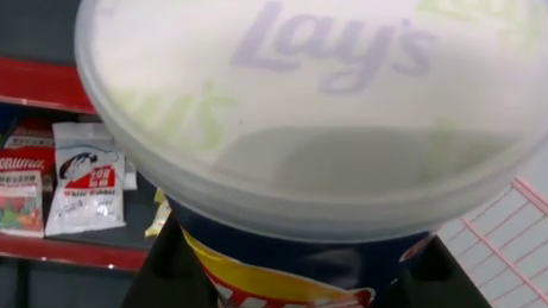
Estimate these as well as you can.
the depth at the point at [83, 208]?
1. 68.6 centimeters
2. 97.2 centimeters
1
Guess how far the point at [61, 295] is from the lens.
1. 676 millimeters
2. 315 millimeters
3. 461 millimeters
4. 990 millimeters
4
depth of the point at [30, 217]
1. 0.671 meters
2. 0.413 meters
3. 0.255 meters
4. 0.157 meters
1
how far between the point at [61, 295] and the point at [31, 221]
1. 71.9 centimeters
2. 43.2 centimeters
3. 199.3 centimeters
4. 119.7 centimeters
2
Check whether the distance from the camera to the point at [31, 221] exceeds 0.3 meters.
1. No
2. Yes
2
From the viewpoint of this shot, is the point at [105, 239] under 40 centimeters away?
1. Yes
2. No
2
